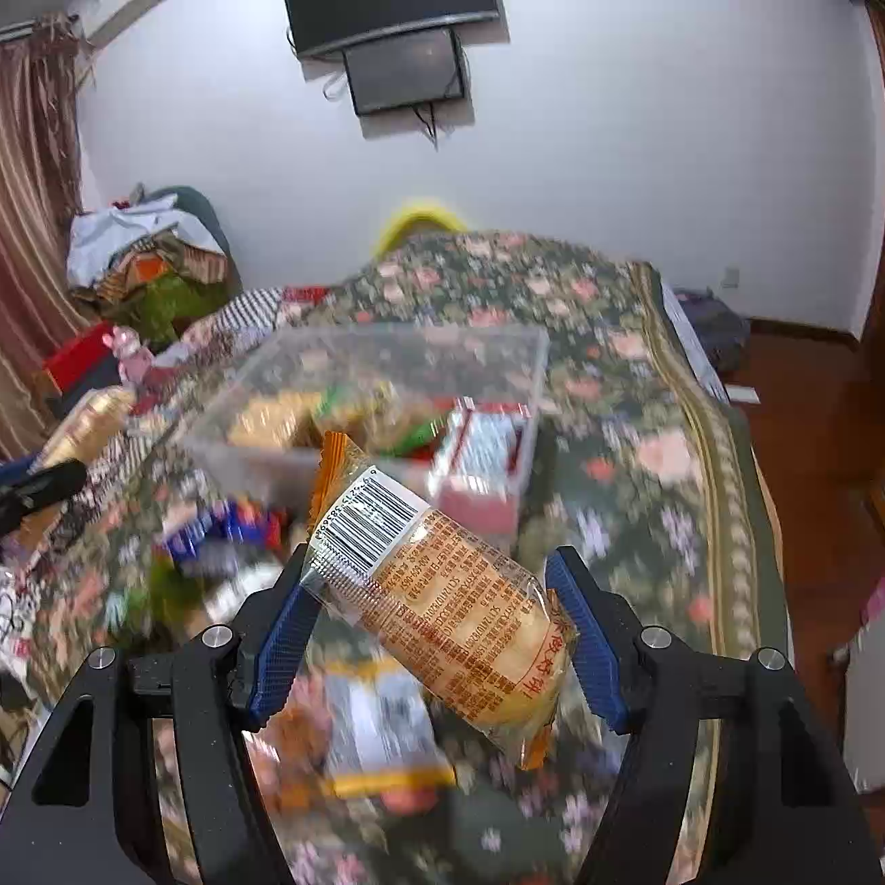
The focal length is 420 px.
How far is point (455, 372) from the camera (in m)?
0.358
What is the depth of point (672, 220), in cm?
123.8
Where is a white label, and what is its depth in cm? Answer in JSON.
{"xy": [371, 517], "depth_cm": 10.2}
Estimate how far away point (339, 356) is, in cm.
37.9
